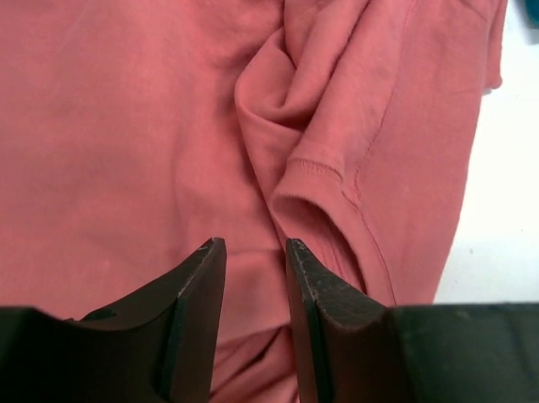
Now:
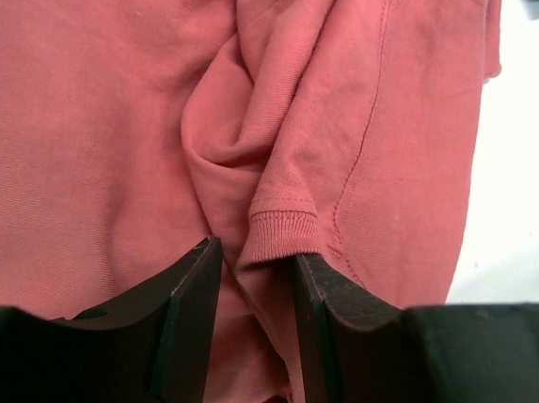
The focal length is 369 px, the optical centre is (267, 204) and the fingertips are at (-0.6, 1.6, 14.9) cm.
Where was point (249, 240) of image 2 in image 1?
[286, 180]
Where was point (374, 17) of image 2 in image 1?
[399, 20]
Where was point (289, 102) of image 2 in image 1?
[328, 77]
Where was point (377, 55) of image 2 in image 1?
[399, 51]
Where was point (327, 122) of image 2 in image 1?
[361, 96]
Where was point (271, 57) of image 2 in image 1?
[314, 41]
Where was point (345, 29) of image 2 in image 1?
[377, 25]
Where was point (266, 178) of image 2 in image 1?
[306, 134]
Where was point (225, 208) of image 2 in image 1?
[268, 155]
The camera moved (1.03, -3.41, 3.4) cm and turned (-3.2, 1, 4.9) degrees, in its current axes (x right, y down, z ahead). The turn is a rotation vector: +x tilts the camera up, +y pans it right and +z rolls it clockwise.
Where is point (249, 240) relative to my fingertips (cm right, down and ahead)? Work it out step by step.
Same point in image 1: (286, 180)
Lens distortion: small
With the camera's turn undone = (286, 180) rotated by (3.2, -1, -4.9) degrees = (277, 158)
Disparity in y = 158 - 240 = -82 px
Pixels from centre = 158 - 204 = -46 px
Depth = (focal length * move down - pixels from centre * move ahead) / disparity = (369 * (-3.41) - (-46) * 3.4) / (-82) = (-1258.29 - (-156.4)) / (-82) = -1101.89 / (-82) = 13.4 cm
Right of the camera = (x - centre x) * depth / focal length = (249 - 267) * 13.4 / 369 = -0.7 cm
Down from the camera = (y - centre y) * depth / focal length = (240 - 204) * 13.4 / 369 = 1.3 cm
From the fingertips = (right, down, depth) - fingertips = (-0.7, 1.3, 13.4) - (-0.6, 1.6, 14.9) = (-0.1, -0.3, -1.5) cm
Between the fingers? maybe
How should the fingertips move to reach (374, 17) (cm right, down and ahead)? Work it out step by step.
Same point in image 1: (399, 20)
Lens distortion: small
With the camera's turn undone = (399, 20) rotated by (3.2, -1, -4.9) degrees = (378, -16)
Disparity in y = -16 - 17 = -33 px
Pixels from centre = -16 - 204 = -220 px
Depth = (focal length * move down - pixels from centre * move ahead) / disparity = (369 * (-3.41) - (-220) * 3.4) / (-33) = (-1258.29 - (-748)) / (-33) = -510.29 / (-33) = 15.5 cm
Right of the camera = (x - centre x) * depth / focal length = (374 - 267) * 15.5 / 369 = 4.5 cm
Down from the camera = (y - centre y) * depth / focal length = (17 - 204) * 15.5 / 369 = -7.9 cm
From the fingertips = (right, down, depth) - fingertips = (4.5, -7.9, 15.5) - (-0.6, 1.6, 14.9) = (5.1, -9.5, 0.6) cm
Between the fingers? no
